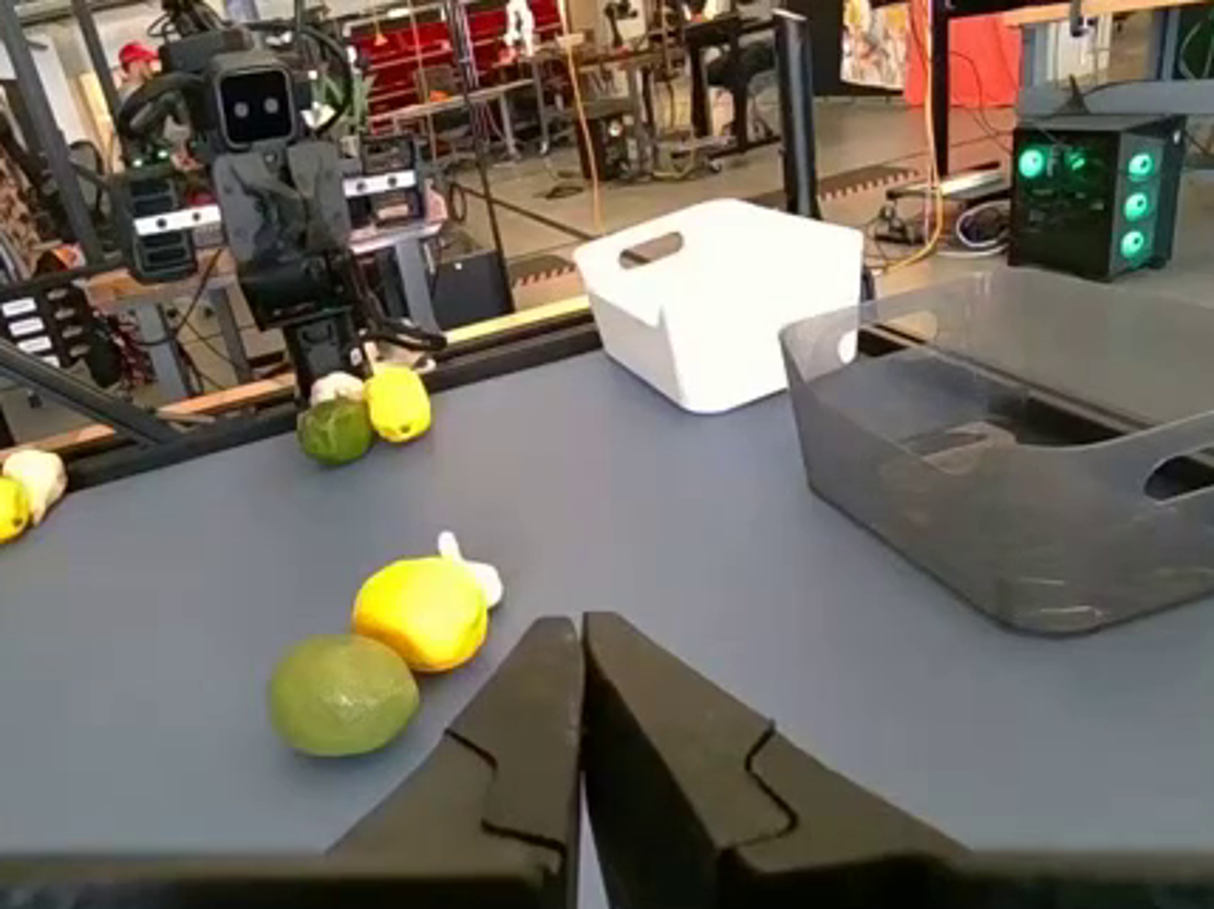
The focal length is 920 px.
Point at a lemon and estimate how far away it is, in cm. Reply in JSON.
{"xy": [394, 406], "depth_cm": 65.3}
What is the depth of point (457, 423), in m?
0.687
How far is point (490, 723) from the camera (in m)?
0.076
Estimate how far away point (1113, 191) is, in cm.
320.3
